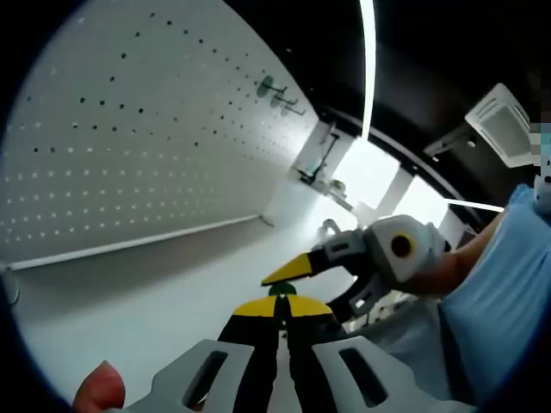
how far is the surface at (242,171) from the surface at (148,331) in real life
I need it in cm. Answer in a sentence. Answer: The estimated distance from the surface at (242,171) to the surface at (148,331) is 34 cm.
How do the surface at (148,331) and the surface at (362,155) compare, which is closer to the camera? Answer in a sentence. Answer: Measured from the camera, the closer of the surface at (148,331) and the surface at (362,155) is the surface at (148,331).
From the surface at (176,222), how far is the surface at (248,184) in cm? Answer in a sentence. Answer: In the real scene, the surface at (176,222) and the surface at (248,184) are separated by 19 cm, point to point.
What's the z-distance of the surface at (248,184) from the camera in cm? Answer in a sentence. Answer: The distance from the camera to the surface at (248,184) is 43 cm.
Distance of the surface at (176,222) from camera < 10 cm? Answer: No.
